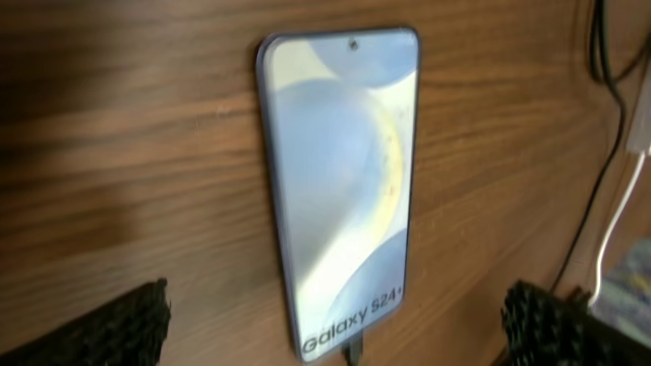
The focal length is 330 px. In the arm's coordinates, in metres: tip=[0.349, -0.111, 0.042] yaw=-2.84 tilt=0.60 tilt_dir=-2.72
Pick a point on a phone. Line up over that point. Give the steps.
Phone: pixel (338, 77)
Where the gripper would land: (252, 224)
Error right in the image ≈ 0.035 m
Error up in the image ≈ 0.057 m
Image right, in the arm's axes = (cos(yaw), sin(yaw)) = (cos(-2.84), sin(-2.84)) = (-0.955, -0.297)
Image up, in the arm's axes = (-sin(yaw), cos(yaw)) = (0.297, -0.955)
Move = error right × image right + error up × image up = 0.035 × (-0.955, -0.297) + 0.057 × (0.297, -0.955) = (-0.016, -0.065) m
New position = tip + move = (0.349, -0.111) + (-0.016, -0.065) = (0.333, -0.176) m
Distance to move = √((-0.016)² + (-0.065)²) = 0.067 m
Lined up before moving (within 0.02 m)? 0.067 ≥ 0.02, so no
